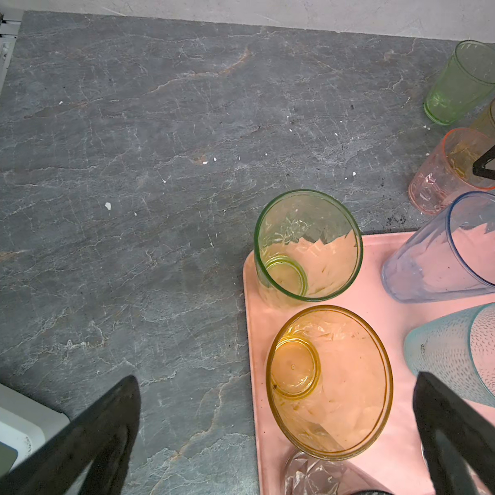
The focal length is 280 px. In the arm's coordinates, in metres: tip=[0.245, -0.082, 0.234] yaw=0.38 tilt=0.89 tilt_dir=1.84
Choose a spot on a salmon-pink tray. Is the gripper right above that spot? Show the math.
Salmon-pink tray: pixel (392, 461)
Spot straight below the gripper: (249, 376)
Offset right in the picture ≈ 0.151 m
Offset up in the picture ≈ -0.078 m
Picture right, in the arm's axes = (cos(yaw), sin(yaw)) = (cos(0.38), sin(0.38)) = (0.929, 0.371)
Picture up, in the arm's axes = (-sin(yaw), cos(yaw)) = (-0.371, 0.929)
Move = offset right · picture right + offset up · picture up = 0.151 · (0.929, 0.371) + (-0.078) · (-0.371, 0.929) = (0.169, -0.016) m
Target = tip + move = (0.245, -0.082) + (0.169, -0.016) = (0.414, -0.098) m
Distance to move = √(0.169² + (-0.016)²) = 0.170 m
Lined up (within 0.02 m)? 0.170 ≥ 0.02, so no
